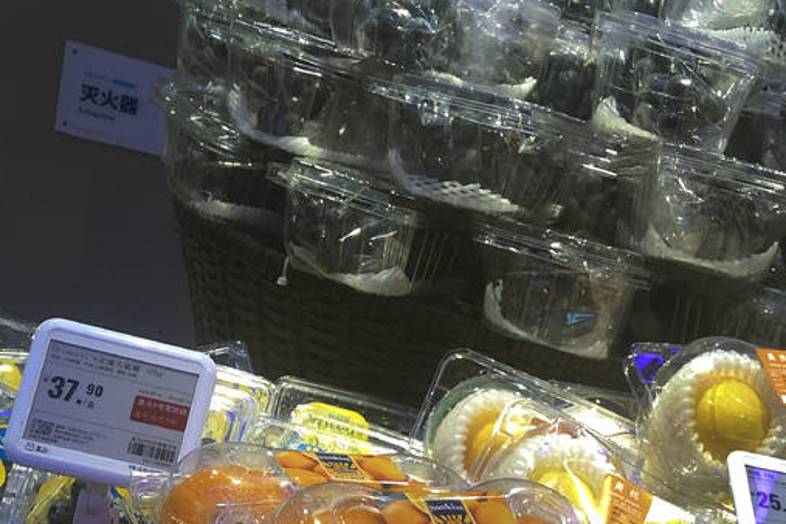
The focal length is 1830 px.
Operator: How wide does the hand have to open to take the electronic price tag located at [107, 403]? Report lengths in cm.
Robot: 10.4 centimetres
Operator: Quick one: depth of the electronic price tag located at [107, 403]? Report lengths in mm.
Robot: 969 millimetres
